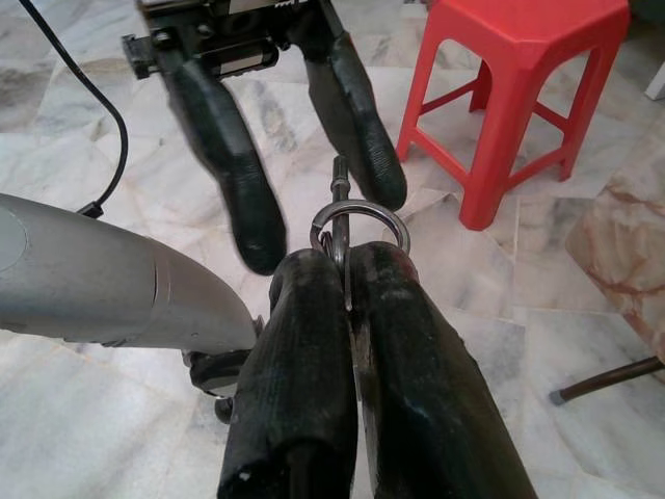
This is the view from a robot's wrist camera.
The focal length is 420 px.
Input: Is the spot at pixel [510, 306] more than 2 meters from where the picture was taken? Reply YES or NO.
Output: NO
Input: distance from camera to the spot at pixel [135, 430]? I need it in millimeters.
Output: 820 millimeters
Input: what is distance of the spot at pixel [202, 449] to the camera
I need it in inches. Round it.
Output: 31 inches
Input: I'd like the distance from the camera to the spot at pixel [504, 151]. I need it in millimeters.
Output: 843 millimeters
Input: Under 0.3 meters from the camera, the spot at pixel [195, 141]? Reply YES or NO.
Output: YES
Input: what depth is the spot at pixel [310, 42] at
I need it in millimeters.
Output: 166 millimeters
